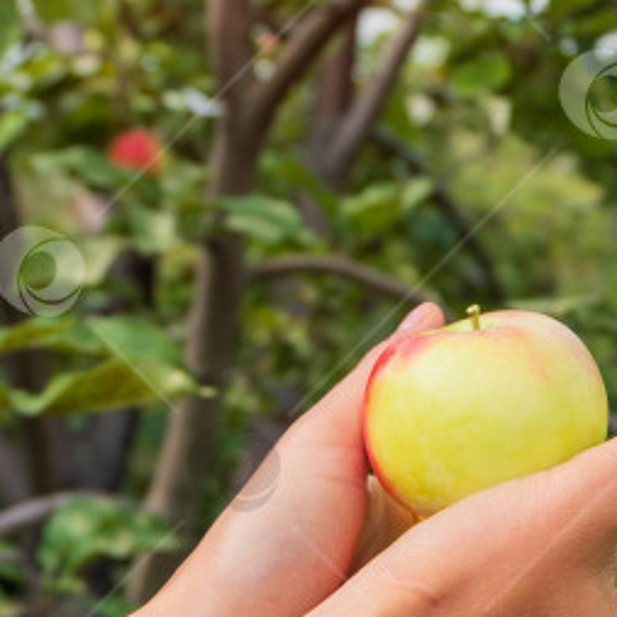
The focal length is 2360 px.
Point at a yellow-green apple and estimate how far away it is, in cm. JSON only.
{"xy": [479, 406], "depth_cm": 74.0}
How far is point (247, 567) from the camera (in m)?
0.813
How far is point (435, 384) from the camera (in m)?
0.745
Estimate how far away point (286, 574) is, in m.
0.818
